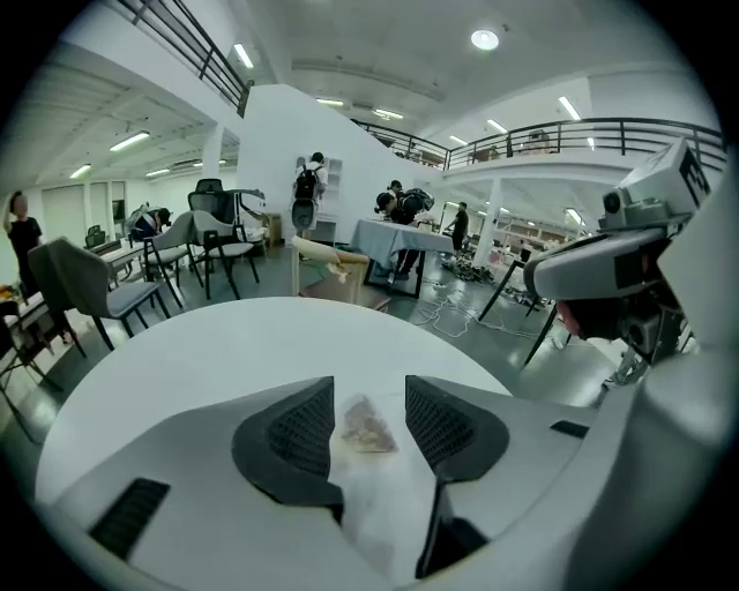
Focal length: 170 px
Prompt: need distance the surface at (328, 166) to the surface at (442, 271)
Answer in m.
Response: Around 3.33 metres

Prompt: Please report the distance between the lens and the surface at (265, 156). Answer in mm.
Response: Around 2903 millimetres

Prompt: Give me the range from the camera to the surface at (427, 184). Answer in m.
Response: Around 5.58 metres

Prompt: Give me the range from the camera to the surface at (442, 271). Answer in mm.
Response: Around 3576 millimetres

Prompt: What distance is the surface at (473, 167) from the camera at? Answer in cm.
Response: Around 402 centimetres

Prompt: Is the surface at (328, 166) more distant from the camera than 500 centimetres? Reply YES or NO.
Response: NO

